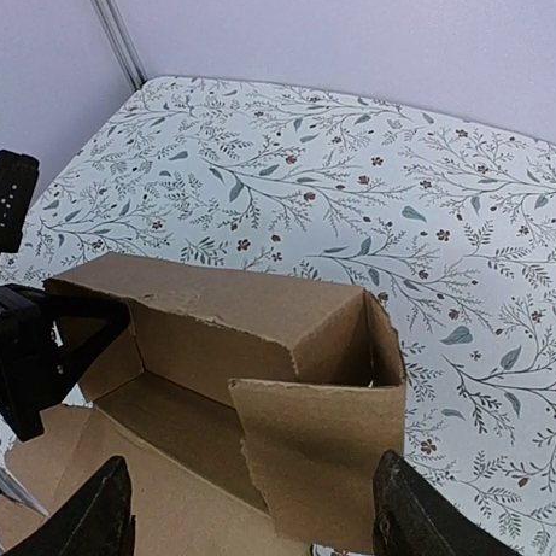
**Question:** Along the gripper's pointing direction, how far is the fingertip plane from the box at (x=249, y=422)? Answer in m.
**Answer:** Around 0.028 m

